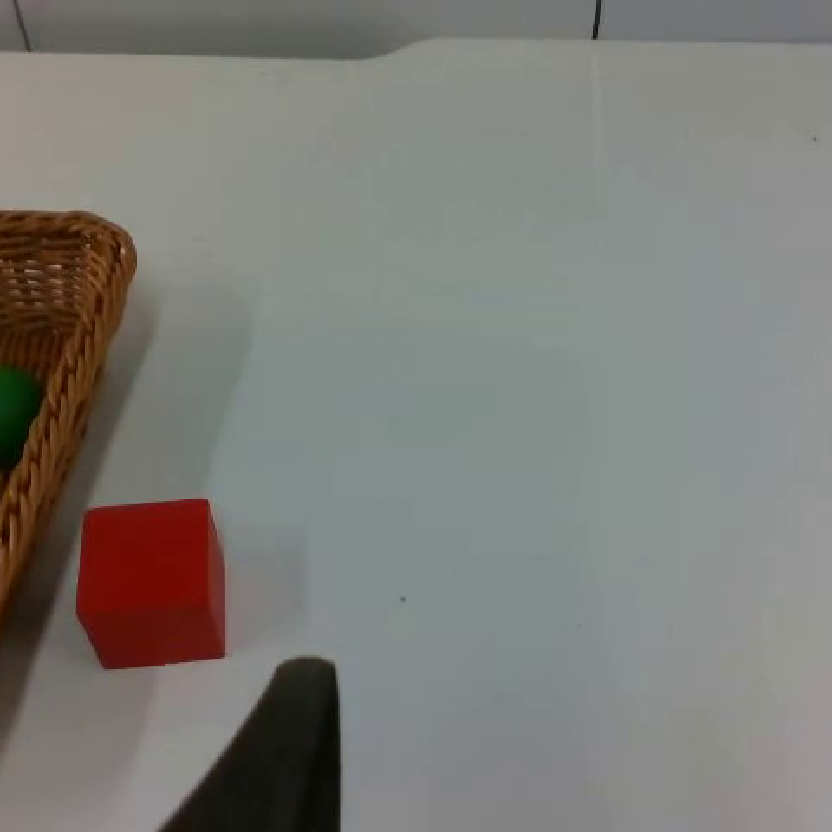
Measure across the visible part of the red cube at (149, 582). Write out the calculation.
Real size: about 6.6 cm
Opposite edges: (143, 503), (157, 665)
Size in the image = sqrt((157 - 143)^2 + (665 - 503)^2) = 163 px
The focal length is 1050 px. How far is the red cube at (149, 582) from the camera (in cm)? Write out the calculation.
Distance from the camera = focal length * real size / size in the image = 1050 * 6.6 / 163 = 42.5 cm
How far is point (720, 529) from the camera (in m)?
0.470
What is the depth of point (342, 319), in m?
0.560
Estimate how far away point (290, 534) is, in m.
0.472
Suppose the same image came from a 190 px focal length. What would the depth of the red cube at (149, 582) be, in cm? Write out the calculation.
Distance from the camera = focal length * real size / size in the image = 190 * 6.6 / 163 = 7.7 cm
